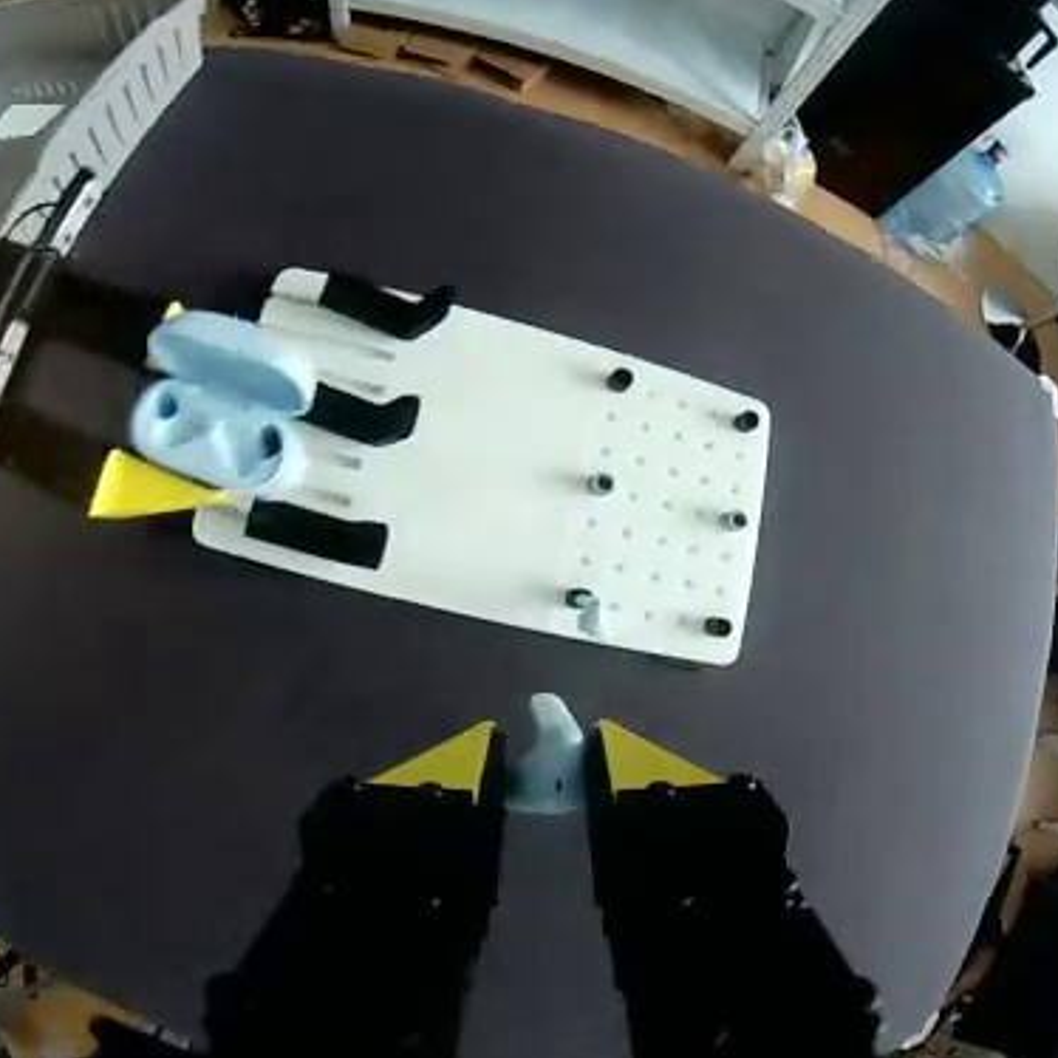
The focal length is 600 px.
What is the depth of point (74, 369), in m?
0.248
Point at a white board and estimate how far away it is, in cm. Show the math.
Pixel: (490, 504)
Edges: (461, 612), (532, 330)
Apparent size = √((532 - 461)² + (612 - 330)²) = 291 px
Physical size ≈ 15.4 cm
Distance from the camera = focal length × physical size / apparent size = 600 × 15.4 / 291 = 31.8 cm
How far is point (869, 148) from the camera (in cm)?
122.0
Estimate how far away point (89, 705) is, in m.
0.230
